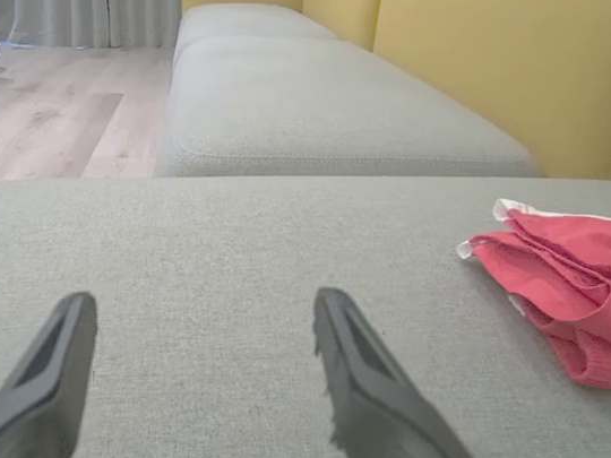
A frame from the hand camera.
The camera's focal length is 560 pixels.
Question: Which one is deeper in the image, the point at x=272, y=16 or the point at x=403, y=251?
Answer: point at x=272, y=16

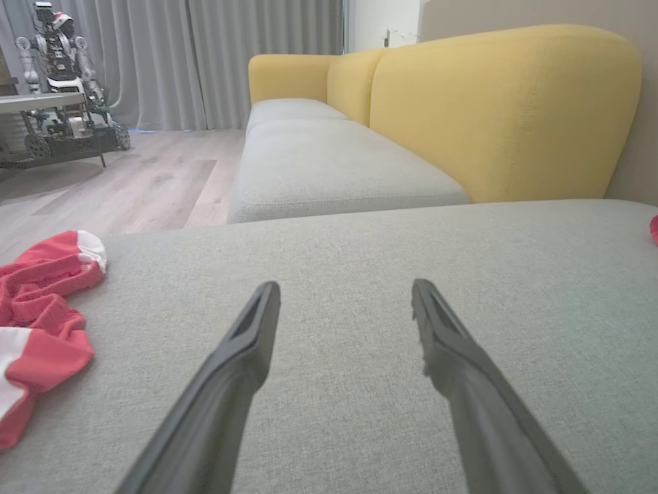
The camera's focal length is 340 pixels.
Question: Which one is deeper in the image, the point at x=434, y=321 or the point at x=62, y=353?
Answer: point at x=62, y=353

